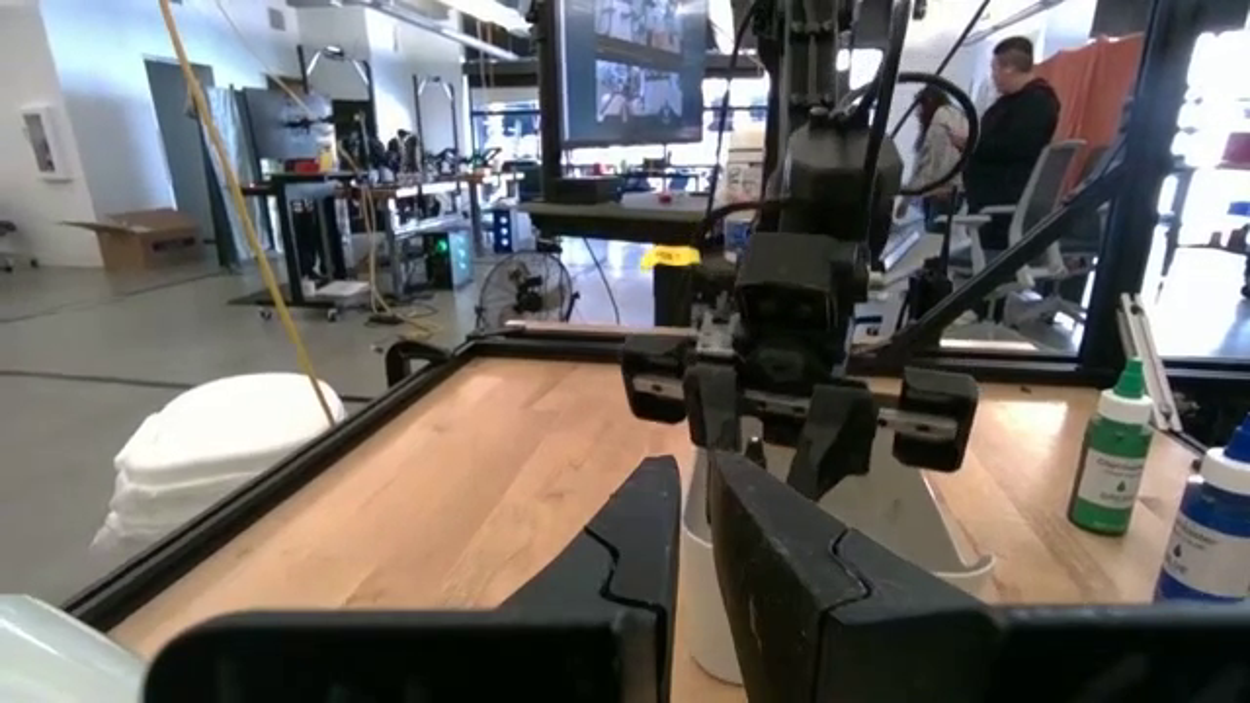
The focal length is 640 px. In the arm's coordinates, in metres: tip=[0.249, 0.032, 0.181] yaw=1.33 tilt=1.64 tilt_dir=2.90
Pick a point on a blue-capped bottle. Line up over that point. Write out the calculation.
Blue-capped bottle: at (1204, 575)
Where the gripper would land: below the image
Error right in the image ≈ 0.295 m
Error up in the image ≈ 0.193 m
Image right, in the arm's axes = (cos(yaw), sin(yaw)) = (cos(1.33), sin(1.33)) = (0.238, 0.971)
Image up, in the arm's axes = (-sin(yaw), cos(yaw)) = (-0.971, 0.238)
Move = error right * image right + error up * image up = 0.295 * (0.238, 0.971) + 0.193 * (-0.971, 0.238) = (-0.117, 0.332) m
Goal = tip + move = (0.249, 0.032) + (-0.117, 0.332) = (0.132, 0.364) m
Length of the move = sqrt((-0.117)^2 + 0.332^2) = 0.352 m
Lined up before moving (within 0.02 m)? 0.352 >= 0.02, so no
